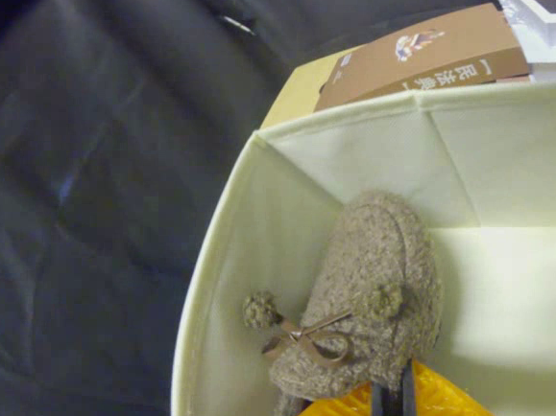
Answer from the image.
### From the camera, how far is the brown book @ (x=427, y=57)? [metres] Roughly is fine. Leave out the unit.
0.28

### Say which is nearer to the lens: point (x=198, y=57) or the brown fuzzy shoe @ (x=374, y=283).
brown fuzzy shoe @ (x=374, y=283)

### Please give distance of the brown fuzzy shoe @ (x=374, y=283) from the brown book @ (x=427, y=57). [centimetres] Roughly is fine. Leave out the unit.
29

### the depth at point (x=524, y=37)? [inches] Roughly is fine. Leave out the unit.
8

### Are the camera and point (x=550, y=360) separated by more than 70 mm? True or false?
true

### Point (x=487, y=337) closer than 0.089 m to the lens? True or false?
false

